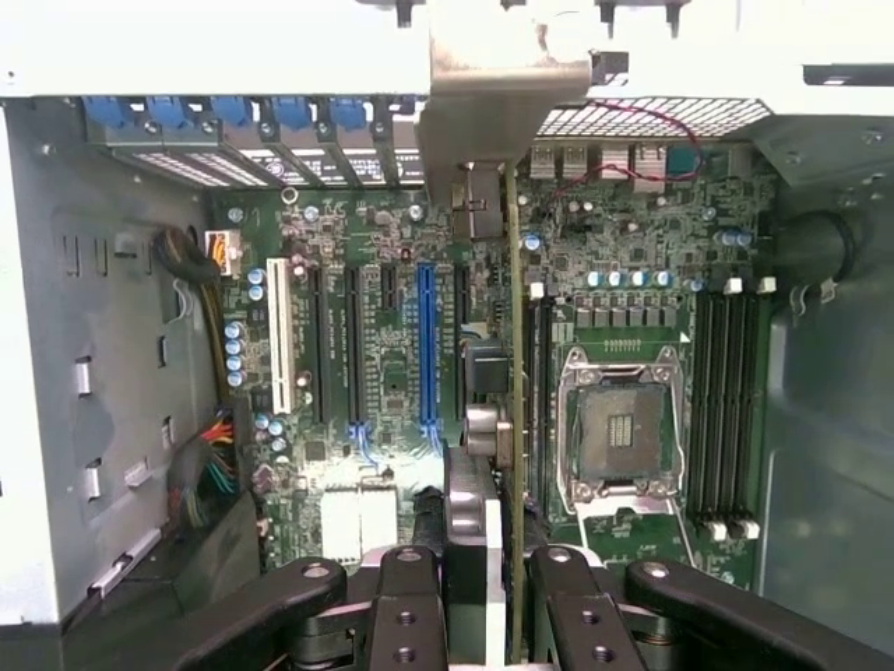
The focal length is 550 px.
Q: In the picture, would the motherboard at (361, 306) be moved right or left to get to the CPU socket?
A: Right.
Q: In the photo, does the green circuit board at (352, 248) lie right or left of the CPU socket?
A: Left.
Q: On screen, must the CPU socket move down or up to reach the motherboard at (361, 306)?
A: Up.
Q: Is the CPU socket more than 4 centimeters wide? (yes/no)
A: Yes.
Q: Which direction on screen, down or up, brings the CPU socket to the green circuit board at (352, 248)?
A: Up.
